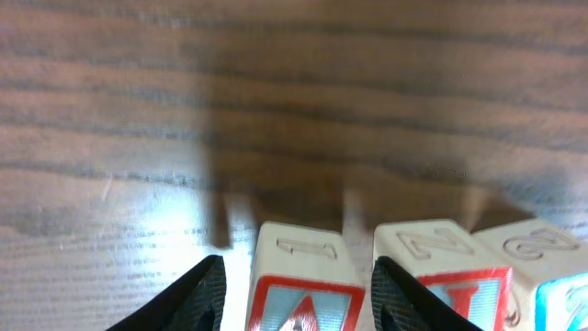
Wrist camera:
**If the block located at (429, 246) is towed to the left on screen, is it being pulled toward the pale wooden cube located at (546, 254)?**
No.

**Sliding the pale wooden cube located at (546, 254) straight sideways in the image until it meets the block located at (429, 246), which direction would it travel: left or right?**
Left.

